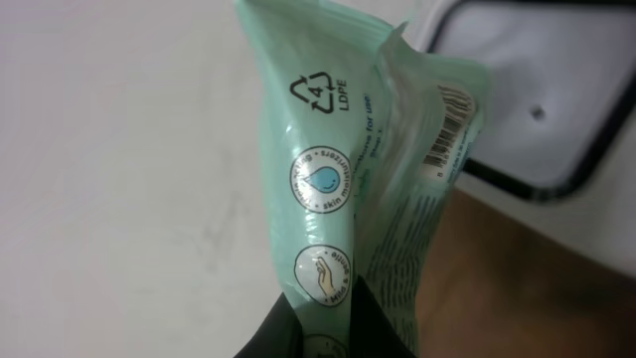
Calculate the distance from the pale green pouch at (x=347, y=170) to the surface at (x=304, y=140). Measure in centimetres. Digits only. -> 1.1
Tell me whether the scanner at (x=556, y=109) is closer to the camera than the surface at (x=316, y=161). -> no
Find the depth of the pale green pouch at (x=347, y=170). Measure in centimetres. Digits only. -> 6.9
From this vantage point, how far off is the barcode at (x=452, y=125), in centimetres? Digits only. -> 9.5
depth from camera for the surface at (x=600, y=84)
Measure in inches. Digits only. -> 4.2
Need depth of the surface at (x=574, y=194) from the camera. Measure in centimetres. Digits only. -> 11.0
